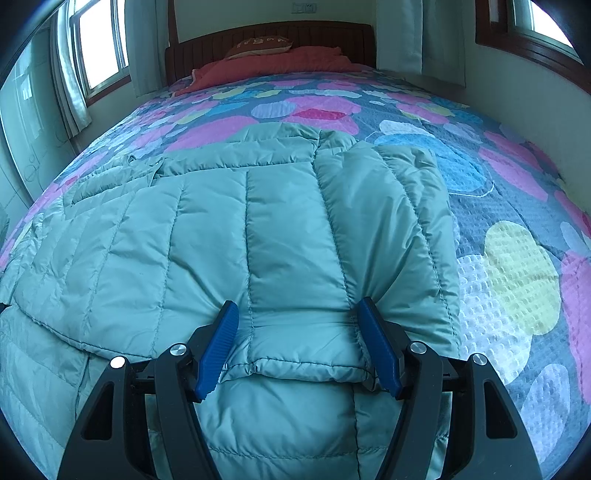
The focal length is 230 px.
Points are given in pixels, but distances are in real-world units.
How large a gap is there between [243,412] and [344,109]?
0.423 metres

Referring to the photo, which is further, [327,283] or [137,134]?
[137,134]

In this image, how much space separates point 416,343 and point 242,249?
0.338ft

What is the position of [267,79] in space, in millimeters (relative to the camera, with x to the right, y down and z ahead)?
(-128, -680, 723)

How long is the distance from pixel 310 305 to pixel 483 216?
17.7 centimetres

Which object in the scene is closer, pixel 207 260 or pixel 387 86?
pixel 207 260

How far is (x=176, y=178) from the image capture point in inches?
7.19

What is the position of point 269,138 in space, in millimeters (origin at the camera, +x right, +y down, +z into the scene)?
(-32, -120, 226)

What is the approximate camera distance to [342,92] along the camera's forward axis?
1.492 ft

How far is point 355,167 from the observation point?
0.153 metres

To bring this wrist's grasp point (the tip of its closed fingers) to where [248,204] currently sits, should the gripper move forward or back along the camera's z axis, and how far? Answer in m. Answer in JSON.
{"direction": "forward", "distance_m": 0.022}

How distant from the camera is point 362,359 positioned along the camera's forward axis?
0.297 feet

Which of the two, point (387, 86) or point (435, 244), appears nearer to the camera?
point (435, 244)

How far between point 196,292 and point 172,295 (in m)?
0.016

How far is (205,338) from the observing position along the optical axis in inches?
3.18

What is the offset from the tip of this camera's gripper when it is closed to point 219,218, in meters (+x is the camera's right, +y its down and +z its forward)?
(-0.054, -0.056, 0.014)

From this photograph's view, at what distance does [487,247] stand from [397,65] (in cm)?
65.8

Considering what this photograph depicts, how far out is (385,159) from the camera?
15.6 cm

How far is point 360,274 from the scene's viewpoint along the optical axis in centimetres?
11.7

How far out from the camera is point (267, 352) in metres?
0.094

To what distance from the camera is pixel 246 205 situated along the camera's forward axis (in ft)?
0.495

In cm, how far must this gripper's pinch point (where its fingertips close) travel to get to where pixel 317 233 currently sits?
4.7

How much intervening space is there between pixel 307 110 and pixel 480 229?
1.048 feet

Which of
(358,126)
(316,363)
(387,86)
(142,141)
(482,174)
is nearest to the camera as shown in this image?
(316,363)

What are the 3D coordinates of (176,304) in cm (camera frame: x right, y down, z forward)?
(-6.7, 3.0, 10.8)

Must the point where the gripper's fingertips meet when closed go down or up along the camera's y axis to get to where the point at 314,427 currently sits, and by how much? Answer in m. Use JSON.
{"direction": "down", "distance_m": 0.038}

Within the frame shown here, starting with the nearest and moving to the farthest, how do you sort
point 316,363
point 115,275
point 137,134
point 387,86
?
1. point 316,363
2. point 115,275
3. point 137,134
4. point 387,86
